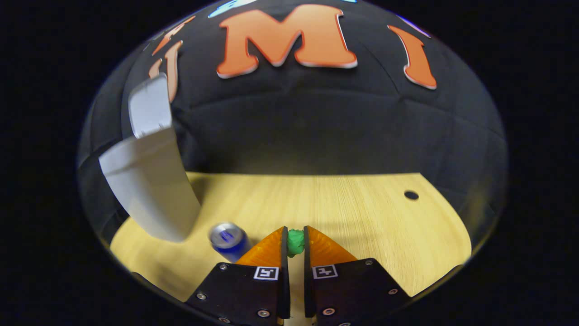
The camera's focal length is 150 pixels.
measured depth of point x=411, y=179 (inches) = 19.8
closest between point x=253, y=99 and the green crumpled paper located at x=296, y=241 = green crumpled paper located at x=296, y=241
the wooden desk located at x=344, y=208 range from camera (inches) = 16.1
point x=199, y=160 depth estimate (inches) = 22.2
camera-nearest of point x=332, y=266 and point x=370, y=143 = point x=332, y=266
depth reading for point x=198, y=128 (inches) = 18.7
